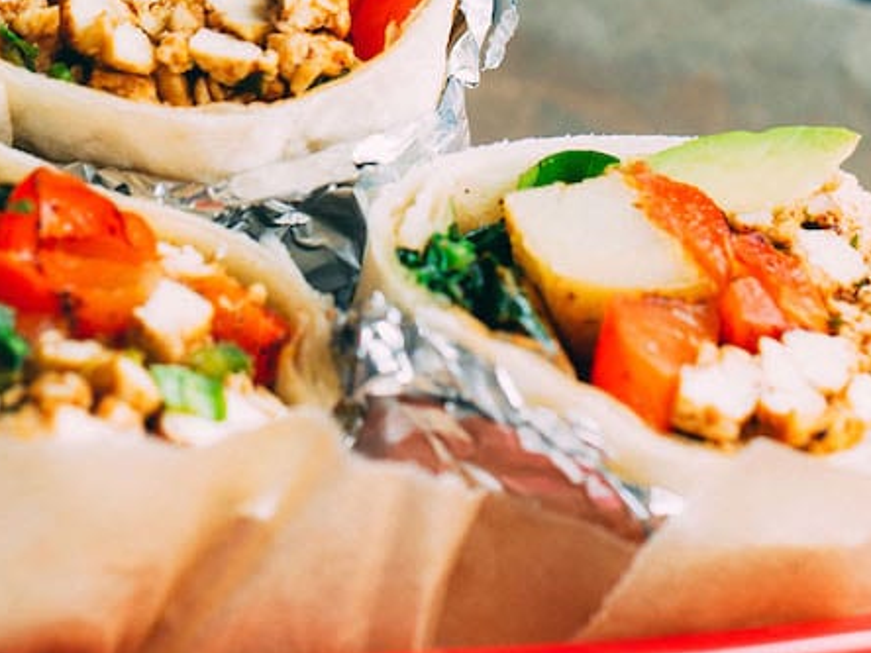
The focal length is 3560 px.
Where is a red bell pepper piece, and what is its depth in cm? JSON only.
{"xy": [61, 253], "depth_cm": 40.7}
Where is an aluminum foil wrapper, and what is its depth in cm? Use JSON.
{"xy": [552, 446], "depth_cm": 40.0}
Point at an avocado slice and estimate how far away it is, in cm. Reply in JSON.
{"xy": [758, 165], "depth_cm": 44.7}
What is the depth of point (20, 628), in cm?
37.0
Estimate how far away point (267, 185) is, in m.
0.457
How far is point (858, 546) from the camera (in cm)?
38.4
